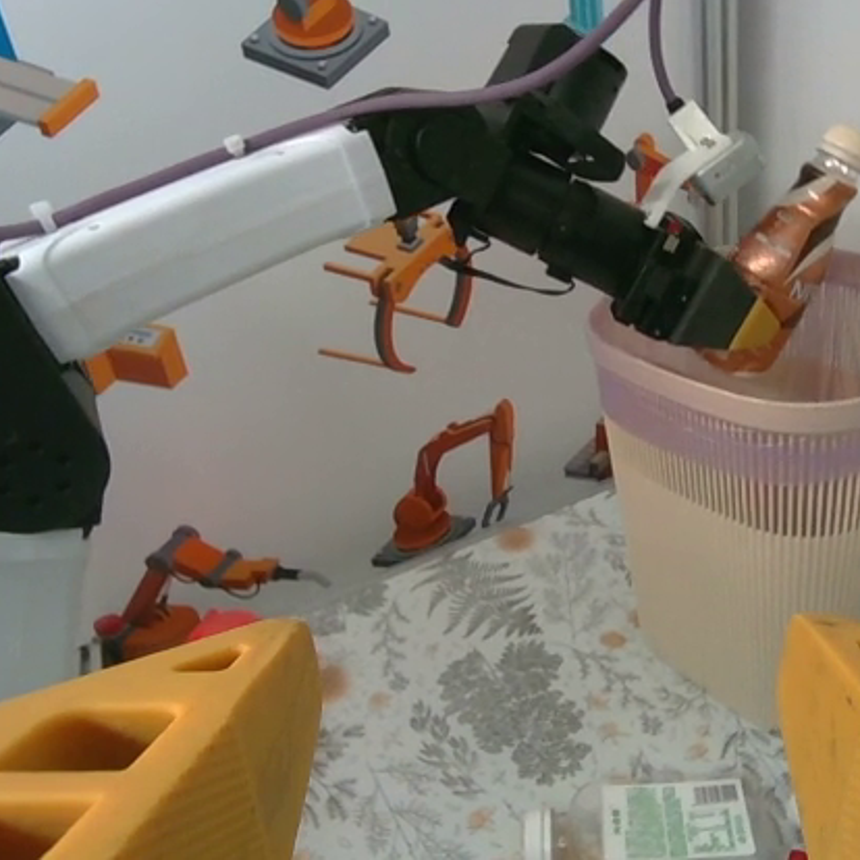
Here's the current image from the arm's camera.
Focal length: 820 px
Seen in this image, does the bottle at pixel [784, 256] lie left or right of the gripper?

right

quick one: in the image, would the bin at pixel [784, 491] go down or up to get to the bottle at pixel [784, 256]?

up

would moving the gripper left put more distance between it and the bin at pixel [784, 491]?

Yes.

